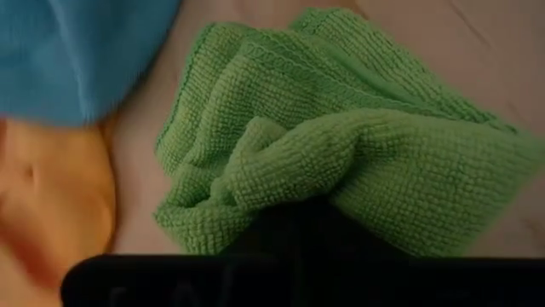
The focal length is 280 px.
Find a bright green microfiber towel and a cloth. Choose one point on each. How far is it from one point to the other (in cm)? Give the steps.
Bright green microfiber towel: pixel (417, 153), depth: about 8.4 cm
Cloth: pixel (80, 45), depth: about 13.4 cm
Difference in the image plane: about 14.9 cm
Depth difference = 13.4 - 8.4 = 5.0 cm
Straight-line distance = sqrt(difference in the image plane^2 + depth difference^2) = sqrt(14.9^2 + 5.0^2) = 15.7 cm
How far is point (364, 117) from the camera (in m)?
0.088
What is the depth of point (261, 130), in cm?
9.3
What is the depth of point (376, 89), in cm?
10.3
